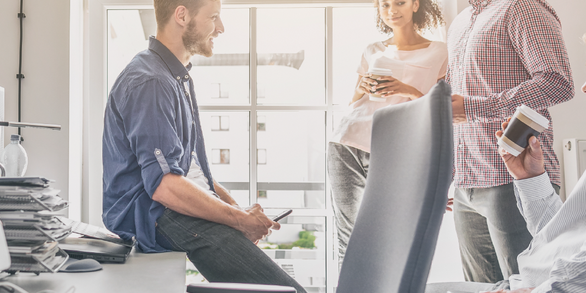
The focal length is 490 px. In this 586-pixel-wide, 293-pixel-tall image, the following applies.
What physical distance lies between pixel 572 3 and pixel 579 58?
0.25 m

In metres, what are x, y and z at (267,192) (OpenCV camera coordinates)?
(-0.13, 0.22, 2.38)

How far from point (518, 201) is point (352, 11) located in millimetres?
1229

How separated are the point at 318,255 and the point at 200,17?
127 centimetres

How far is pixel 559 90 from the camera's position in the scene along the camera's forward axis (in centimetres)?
173

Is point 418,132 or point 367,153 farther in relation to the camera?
point 367,153

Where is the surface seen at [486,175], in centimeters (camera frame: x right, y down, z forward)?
(67, 10, 180)

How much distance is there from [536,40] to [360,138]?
721 millimetres

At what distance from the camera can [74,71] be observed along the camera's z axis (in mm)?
2148

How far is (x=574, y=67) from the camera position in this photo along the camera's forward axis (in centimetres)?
224

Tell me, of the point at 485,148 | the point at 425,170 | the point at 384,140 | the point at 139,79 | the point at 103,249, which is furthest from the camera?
the point at 485,148

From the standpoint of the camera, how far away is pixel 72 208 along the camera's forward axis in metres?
2.09

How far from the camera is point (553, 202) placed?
5.02ft

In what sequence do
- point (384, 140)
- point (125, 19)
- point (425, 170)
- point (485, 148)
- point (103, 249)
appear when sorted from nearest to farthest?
1. point (425, 170)
2. point (384, 140)
3. point (103, 249)
4. point (485, 148)
5. point (125, 19)

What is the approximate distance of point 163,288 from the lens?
2.73 feet

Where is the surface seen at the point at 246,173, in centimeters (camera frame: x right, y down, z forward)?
(-23, 13, 237)

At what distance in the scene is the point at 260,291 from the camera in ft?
3.50

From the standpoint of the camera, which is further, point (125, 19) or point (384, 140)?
point (125, 19)

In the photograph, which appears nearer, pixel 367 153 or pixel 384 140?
pixel 384 140

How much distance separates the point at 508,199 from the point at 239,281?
3.25 feet

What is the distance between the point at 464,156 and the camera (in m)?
1.90

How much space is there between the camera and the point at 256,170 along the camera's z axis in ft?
7.75

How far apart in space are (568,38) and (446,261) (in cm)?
113
